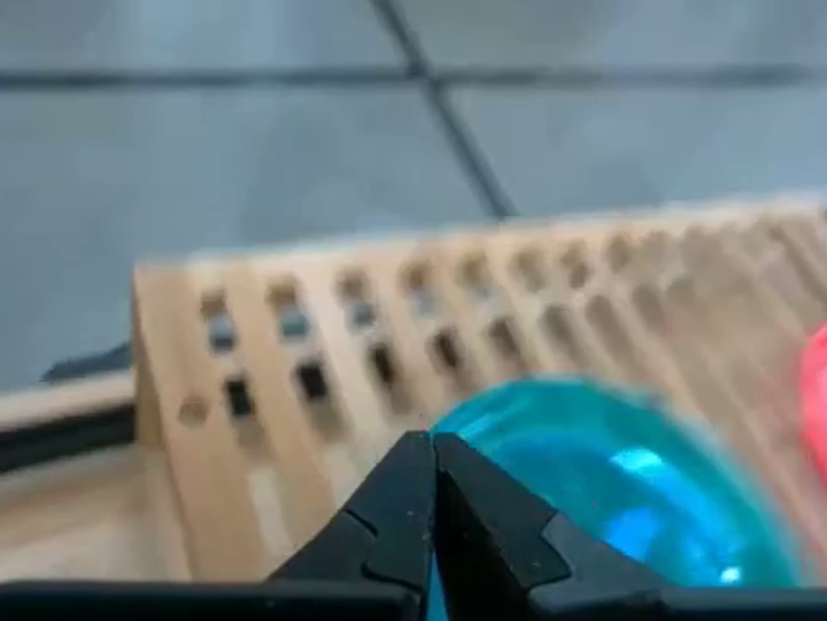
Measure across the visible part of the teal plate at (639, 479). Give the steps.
Actual size ≈ 12.5 cm
Edges: (496, 390), (802, 581)
Size in pixels = √((802 − 496)² + (581 − 390)²) = 361 px
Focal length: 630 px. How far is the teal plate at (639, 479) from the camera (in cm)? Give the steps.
Depth = focal length × actual size ÷ size in pixels = 630 × 12.5 ÷ 361 = 21.8 cm
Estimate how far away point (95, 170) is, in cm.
147.5
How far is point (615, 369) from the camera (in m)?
0.25
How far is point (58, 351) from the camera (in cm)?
123.3
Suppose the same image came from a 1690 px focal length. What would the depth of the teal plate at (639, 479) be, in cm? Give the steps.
Depth = focal length × actual size ÷ size in pixels = 1690 × 12.5 ÷ 361 = 58.5 cm
